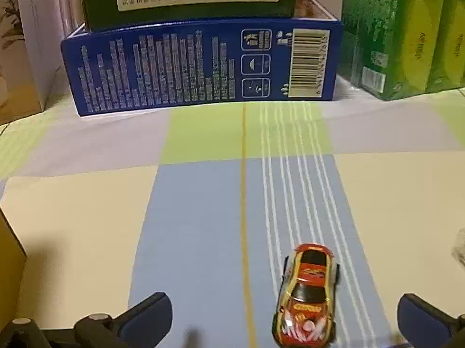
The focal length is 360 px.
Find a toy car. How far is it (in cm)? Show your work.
Location: (304, 317)
Edges: (278, 297), (334, 300)
Size in pixels = sqrt((334 - 278)**2 + (300 - 297)**2) = 56 px
Actual size ~ 2.9 cm
Depth = focal length * actual size / size in pixels = 360 * 2.9 / 56 = 18.6 cm
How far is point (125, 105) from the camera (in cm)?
32.9
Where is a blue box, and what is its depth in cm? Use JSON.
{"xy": [232, 59], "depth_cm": 31.8}
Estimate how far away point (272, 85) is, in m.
0.34
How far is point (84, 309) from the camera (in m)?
0.18
